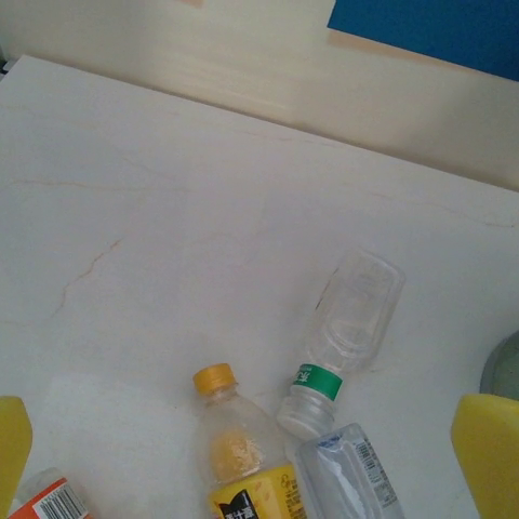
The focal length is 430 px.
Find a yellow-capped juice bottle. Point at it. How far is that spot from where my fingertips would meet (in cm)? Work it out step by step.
Where the fingertips would meet: at (241, 417), depth ≈ 9.4 cm
Yellow-capped juice bottle: at (247, 470), depth ≈ 27.4 cm
Forward = object depth - fingertip depth = 27.4 - 9.4 = 18.0 cm
Right of the fingertips ≈ 0.7 cm
Down from the fingertips ≈ 10.3 cm
Total distance = √(forward² + right² + down²) = √(18.0² + 0.7² + 10.3²) = 20.8 cm
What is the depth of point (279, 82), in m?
0.486
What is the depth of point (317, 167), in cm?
49.8
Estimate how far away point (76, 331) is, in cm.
35.7
